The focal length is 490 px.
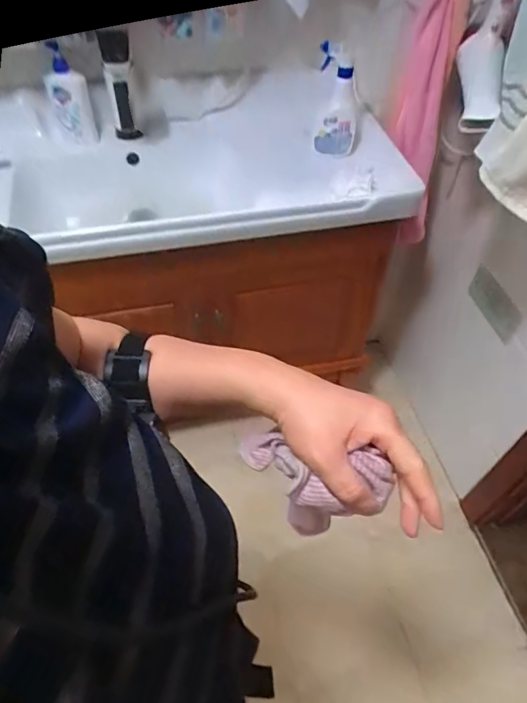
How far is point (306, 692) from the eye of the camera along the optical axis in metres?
1.166

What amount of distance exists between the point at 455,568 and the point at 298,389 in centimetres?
119.9

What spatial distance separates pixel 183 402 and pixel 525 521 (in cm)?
143.1

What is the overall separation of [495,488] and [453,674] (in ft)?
1.474

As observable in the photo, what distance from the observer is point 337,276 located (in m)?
1.101

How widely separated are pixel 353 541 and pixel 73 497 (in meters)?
1.295

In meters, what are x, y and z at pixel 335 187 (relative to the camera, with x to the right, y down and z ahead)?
(0.152, -0.348, 1.048)

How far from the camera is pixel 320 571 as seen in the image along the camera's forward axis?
52.81 inches

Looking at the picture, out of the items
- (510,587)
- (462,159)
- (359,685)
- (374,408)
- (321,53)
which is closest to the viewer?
(374,408)

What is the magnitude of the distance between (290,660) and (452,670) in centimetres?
38.9

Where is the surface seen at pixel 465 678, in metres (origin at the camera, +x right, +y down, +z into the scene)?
(0.481, 0.777, 1.175)

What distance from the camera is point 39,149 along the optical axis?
1107mm

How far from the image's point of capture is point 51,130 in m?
1.084

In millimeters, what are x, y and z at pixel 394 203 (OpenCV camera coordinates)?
(249, -280, 936)

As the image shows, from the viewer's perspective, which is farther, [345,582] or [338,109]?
[345,582]

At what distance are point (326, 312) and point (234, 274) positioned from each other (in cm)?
26.2

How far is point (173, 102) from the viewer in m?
1.185

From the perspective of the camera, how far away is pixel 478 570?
1.314m

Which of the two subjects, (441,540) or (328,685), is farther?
(441,540)

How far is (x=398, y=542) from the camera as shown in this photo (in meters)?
1.348

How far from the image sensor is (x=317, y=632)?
1.254 m

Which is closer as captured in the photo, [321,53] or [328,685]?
[321,53]

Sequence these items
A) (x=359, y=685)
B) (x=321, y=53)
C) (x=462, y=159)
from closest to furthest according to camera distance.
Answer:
(x=321, y=53), (x=462, y=159), (x=359, y=685)
